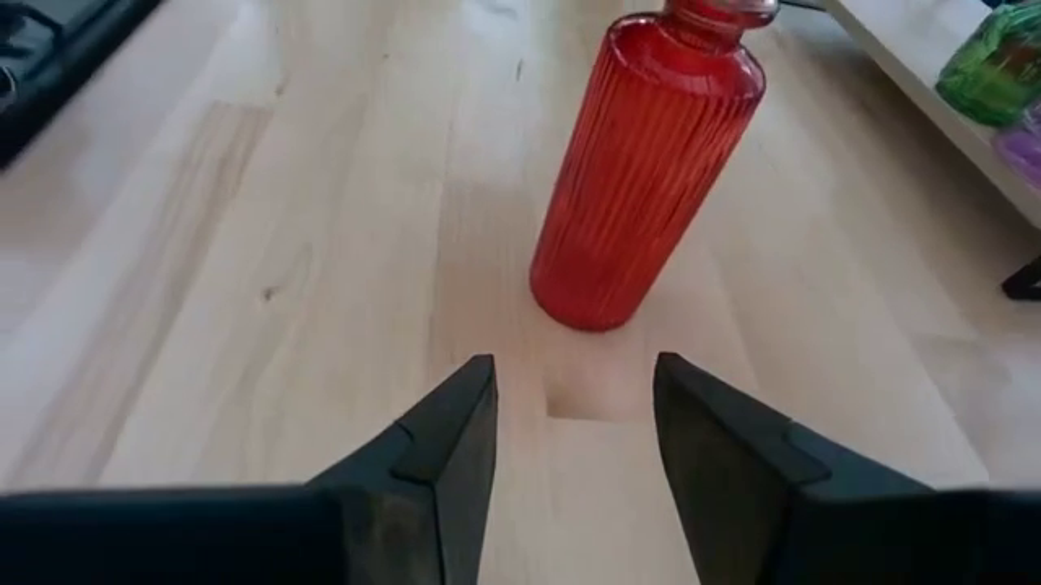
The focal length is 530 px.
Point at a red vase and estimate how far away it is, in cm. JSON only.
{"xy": [677, 82], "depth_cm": 15.1}
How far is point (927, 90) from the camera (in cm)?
35.9
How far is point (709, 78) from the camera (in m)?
0.151
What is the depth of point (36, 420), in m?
0.165
